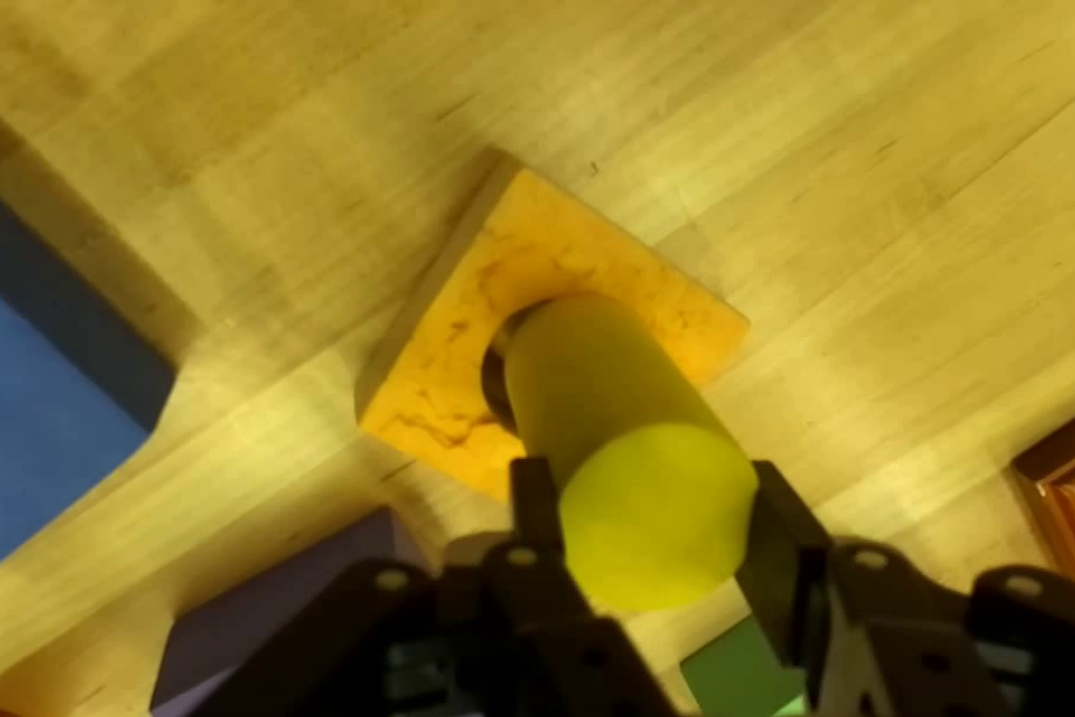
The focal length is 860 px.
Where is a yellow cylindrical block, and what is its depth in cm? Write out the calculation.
Pixel: (655, 476)
Edges: (554, 476), (714, 415)
Apparent size = √((714 - 554)² + (476 - 415)²) = 171 px
Actual size ≈ 3.1 cm
Distance from the camera = focal length × actual size / apparent size = 860 × 3.1 / 171 = 15.6 cm
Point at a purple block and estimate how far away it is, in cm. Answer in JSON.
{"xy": [223, 630], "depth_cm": 23.4}
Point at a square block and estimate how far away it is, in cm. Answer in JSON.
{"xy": [534, 250], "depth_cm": 20.0}
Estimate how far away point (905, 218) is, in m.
0.234
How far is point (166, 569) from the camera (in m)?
0.245
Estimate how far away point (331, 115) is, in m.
0.201
